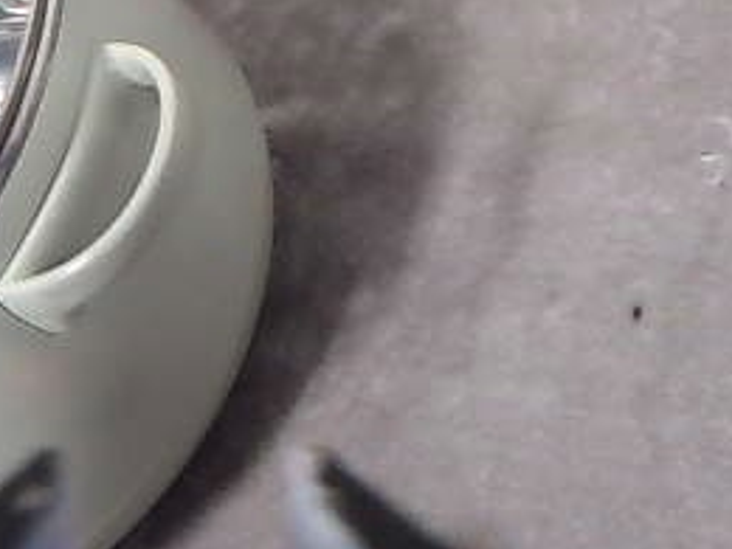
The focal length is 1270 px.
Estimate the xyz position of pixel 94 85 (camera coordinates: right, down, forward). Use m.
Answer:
(-0.067, -0.047, 0.309)

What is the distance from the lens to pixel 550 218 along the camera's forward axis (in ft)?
1.25

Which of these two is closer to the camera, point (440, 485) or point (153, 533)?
point (440, 485)

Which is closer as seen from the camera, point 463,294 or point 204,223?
point 204,223

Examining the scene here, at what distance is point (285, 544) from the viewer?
37.0 centimetres

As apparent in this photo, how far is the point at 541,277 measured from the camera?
37.3cm

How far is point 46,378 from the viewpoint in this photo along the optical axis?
314 millimetres

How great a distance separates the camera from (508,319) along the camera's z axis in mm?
372

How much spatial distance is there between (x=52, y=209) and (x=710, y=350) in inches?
6.77

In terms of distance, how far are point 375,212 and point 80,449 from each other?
5.00 inches

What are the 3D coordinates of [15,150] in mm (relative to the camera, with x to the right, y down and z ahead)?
(-83, -29, 292)

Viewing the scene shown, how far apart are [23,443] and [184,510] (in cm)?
8.2

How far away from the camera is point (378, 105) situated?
1.397 ft

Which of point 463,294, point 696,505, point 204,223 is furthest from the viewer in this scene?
point 463,294

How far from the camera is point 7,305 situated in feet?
0.97

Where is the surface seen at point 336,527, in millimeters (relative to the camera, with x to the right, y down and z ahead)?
(-3, 22, 114)

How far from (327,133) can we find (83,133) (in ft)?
0.45

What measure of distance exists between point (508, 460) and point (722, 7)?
14.7cm

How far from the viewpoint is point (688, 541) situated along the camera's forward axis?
1.066ft

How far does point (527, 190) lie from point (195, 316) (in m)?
0.11

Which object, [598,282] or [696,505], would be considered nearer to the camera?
[696,505]

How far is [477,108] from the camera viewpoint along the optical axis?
0.41 meters

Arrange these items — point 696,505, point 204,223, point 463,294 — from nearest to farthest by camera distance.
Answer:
point 696,505, point 204,223, point 463,294
